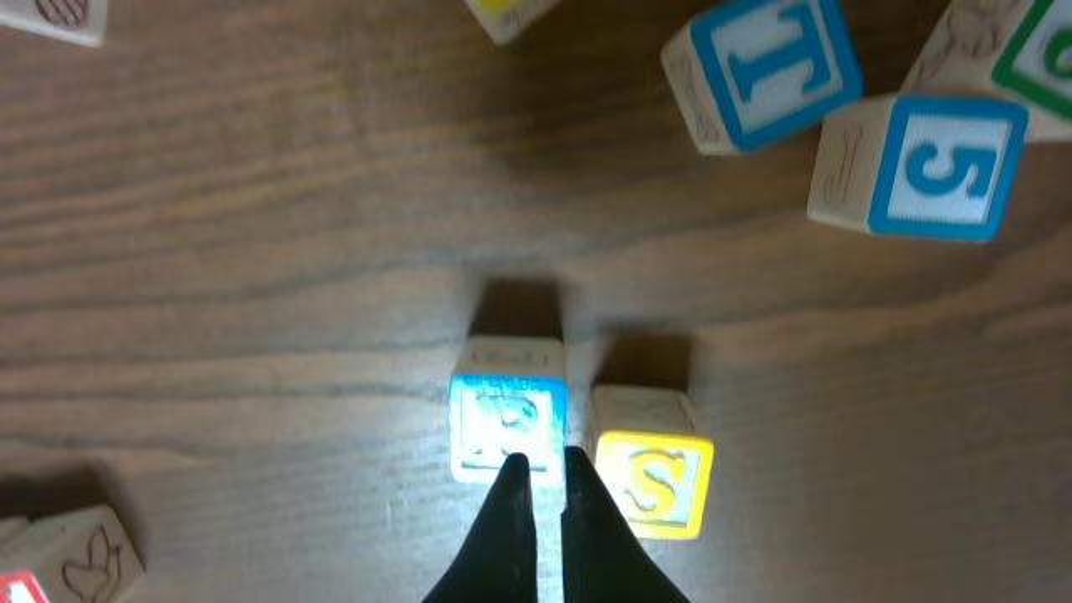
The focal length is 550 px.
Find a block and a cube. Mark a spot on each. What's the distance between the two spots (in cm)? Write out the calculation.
Block: at (917, 159), depth ≈ 11.9 cm
Cube: at (654, 454), depth ≈ 13.9 cm
Difference in the image plane ≈ 8.9 cm
Depth difference = 13.9 - 11.9 = 2.0 cm
Total distance = √(difference in the image plane² + depth difference²) = √(8.9² + 2.0²) = 9.1 cm
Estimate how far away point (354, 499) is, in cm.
18.0
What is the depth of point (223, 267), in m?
0.161
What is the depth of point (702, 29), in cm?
11.4
